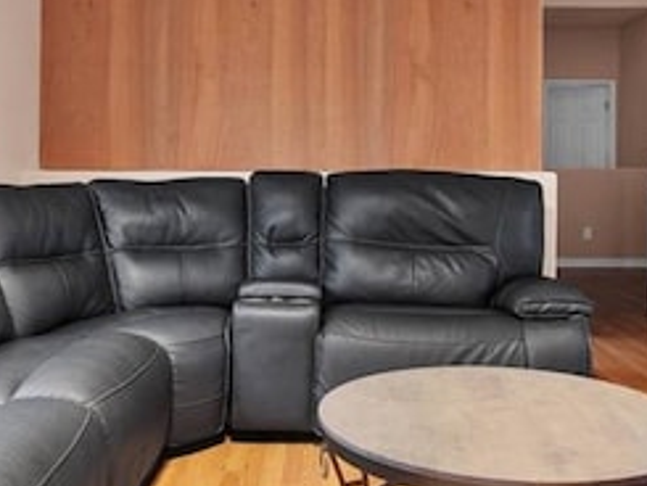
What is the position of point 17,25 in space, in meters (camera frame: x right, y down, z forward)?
(-1.48, -1.06, 3.58)

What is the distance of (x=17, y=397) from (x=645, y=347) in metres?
3.76

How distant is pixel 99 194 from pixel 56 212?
0.36 meters

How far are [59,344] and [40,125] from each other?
179cm

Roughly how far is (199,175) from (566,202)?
5191 millimetres

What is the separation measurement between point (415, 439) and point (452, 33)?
259cm

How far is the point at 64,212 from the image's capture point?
3137 mm

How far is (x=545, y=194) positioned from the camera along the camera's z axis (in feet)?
12.6

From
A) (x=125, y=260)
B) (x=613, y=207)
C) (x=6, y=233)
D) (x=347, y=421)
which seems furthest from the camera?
(x=613, y=207)

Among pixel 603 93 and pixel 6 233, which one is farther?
pixel 603 93

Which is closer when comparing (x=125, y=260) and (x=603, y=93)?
(x=125, y=260)

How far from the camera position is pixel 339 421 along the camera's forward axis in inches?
73.3

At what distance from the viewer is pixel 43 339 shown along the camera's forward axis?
2.60 metres

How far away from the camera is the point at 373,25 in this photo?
3839 millimetres

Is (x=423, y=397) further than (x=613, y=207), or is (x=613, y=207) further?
(x=613, y=207)

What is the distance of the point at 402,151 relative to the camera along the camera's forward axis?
154 inches

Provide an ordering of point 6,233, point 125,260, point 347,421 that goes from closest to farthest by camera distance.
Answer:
point 347,421, point 6,233, point 125,260

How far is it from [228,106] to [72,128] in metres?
0.82

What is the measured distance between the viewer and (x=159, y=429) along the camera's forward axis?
2.55 meters

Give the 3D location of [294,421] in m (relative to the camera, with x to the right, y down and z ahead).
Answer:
(-0.12, 0.67, 3.04)

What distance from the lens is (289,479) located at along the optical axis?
2.75 meters

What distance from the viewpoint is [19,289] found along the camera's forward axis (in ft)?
9.07

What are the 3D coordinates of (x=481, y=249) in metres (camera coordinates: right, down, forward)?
(0.69, 0.02, 3.51)
